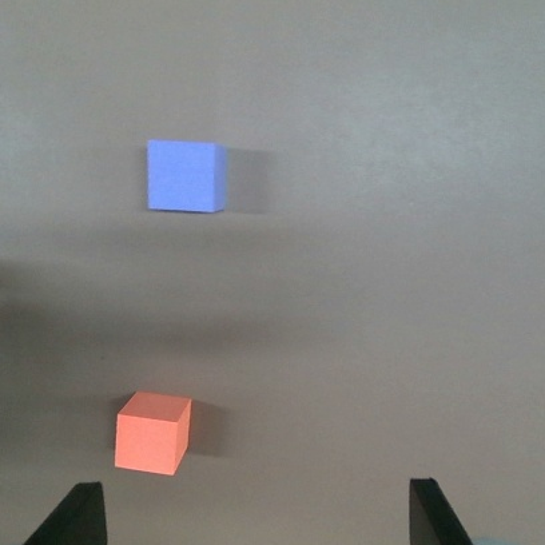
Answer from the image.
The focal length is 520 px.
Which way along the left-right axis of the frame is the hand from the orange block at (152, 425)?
right
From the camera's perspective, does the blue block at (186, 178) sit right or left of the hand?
left
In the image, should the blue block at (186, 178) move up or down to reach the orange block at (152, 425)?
down
